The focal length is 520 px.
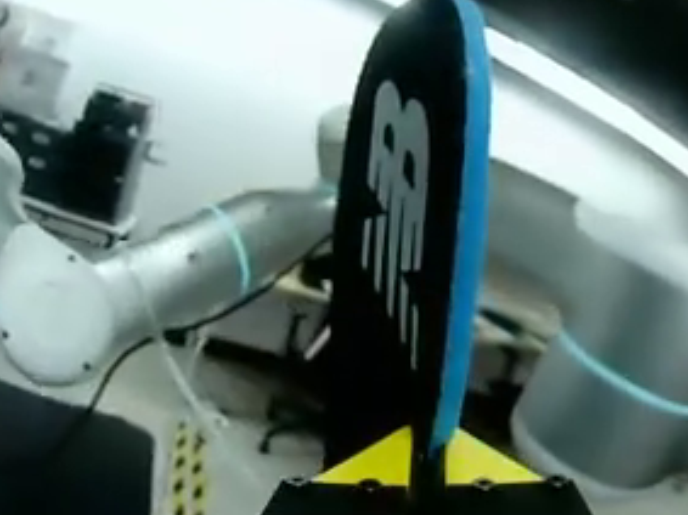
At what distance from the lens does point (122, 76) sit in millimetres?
2654

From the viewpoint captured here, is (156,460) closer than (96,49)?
Yes

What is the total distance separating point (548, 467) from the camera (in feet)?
0.987

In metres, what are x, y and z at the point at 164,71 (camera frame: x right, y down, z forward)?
(-1.072, -1.043, 2.707)

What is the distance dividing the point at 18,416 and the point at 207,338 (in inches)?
97.29

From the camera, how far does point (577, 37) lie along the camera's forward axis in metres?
2.962

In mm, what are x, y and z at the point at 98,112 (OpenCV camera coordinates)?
(-1301, -718, 2381)

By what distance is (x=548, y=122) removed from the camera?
334.0cm

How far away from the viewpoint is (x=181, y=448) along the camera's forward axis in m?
2.099

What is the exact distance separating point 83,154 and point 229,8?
1.184 meters

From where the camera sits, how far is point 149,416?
7.415ft

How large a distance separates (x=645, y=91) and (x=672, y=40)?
0.453 m

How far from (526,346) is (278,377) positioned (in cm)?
156.1

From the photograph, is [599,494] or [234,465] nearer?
[599,494]

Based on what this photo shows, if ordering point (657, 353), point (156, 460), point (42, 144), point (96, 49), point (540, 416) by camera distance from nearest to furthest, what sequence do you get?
point (657, 353) < point (540, 416) < point (156, 460) < point (42, 144) < point (96, 49)

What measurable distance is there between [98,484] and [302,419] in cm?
195.2

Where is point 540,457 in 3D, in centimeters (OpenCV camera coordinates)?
(12.6, 13.6, 30.6)

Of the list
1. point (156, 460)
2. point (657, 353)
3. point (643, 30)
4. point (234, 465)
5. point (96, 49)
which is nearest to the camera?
point (657, 353)

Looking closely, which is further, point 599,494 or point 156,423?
point 156,423

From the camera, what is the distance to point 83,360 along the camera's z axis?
11.15 inches

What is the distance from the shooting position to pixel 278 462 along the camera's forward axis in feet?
7.411

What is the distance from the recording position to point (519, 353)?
3114 millimetres

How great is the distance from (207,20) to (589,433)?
3007mm
